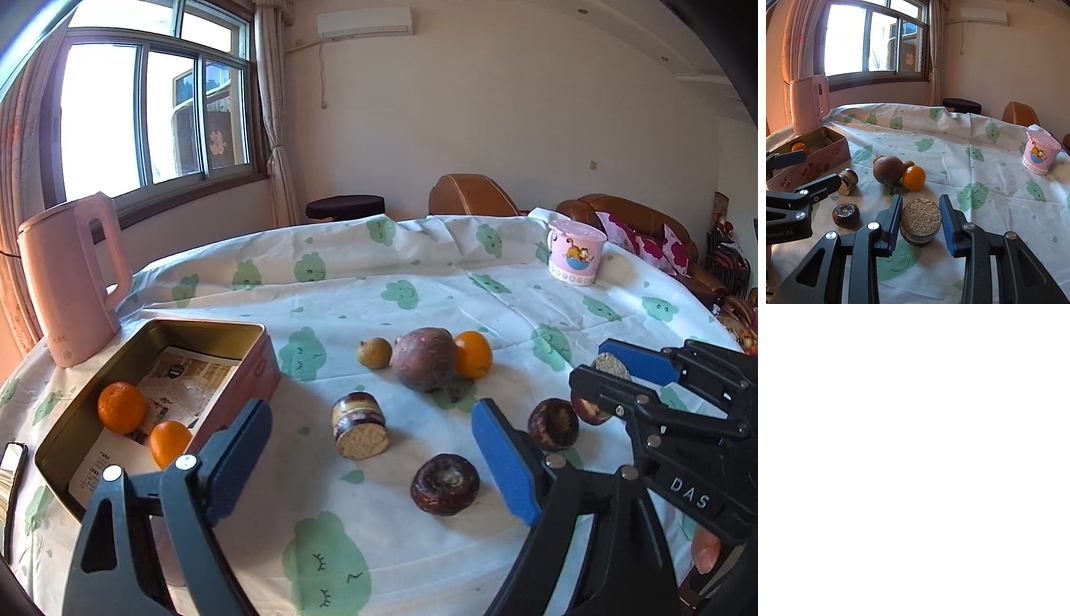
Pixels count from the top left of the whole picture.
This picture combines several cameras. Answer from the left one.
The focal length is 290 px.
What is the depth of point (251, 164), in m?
1.847
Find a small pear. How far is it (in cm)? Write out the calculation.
Location: (374, 353)
Opposite edges: (370, 369), (378, 337)
Size in pixels = √((378 − 370)² + (369 − 337)²) = 33 px
Real size ≈ 2.7 cm
Distance from the camera = focal length × real size ÷ size in pixels = 290 × 2.7 ÷ 33 = 23.7 cm
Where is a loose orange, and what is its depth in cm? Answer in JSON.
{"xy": [474, 354], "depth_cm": 20.8}
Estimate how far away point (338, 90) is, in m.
1.837
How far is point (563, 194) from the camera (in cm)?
203.6
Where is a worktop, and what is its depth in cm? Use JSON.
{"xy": [425, 283], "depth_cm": 36.1}
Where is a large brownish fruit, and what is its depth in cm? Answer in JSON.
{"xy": [425, 358], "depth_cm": 18.9}
